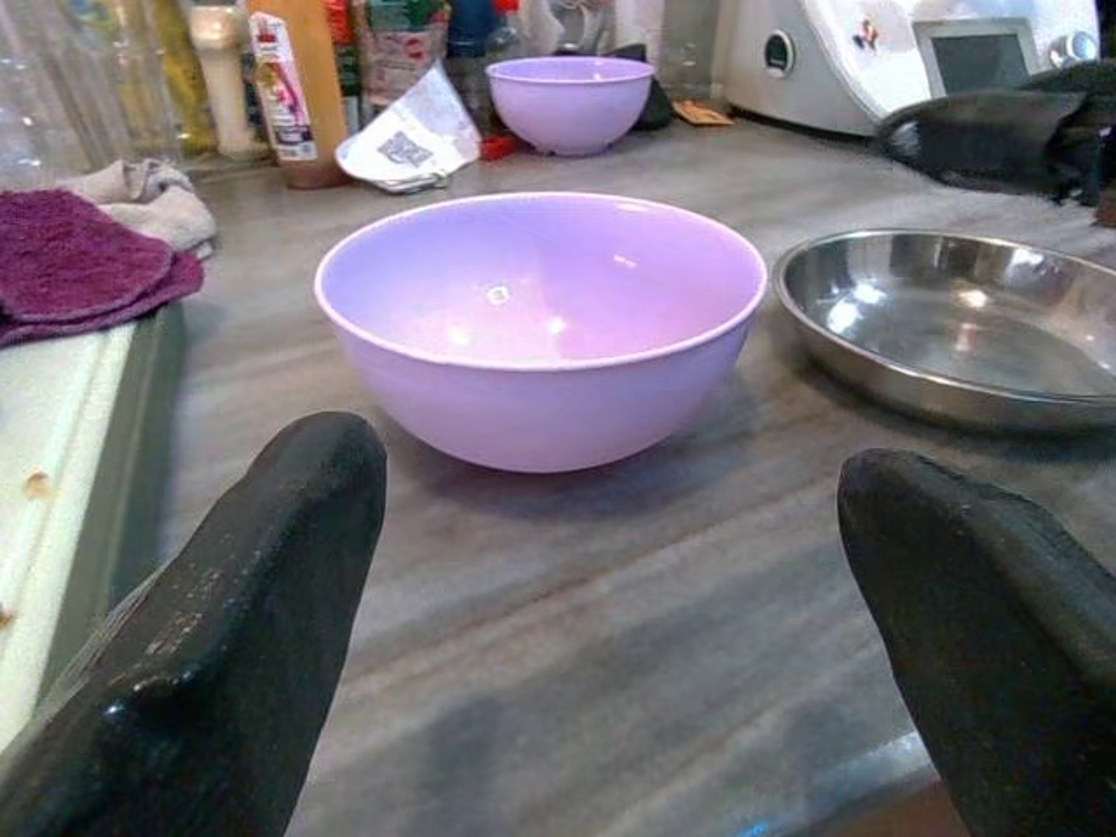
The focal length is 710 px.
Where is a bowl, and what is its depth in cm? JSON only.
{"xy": [541, 332], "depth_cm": 28.6}
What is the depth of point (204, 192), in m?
0.505
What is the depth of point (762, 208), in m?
0.466
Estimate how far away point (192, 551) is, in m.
0.065
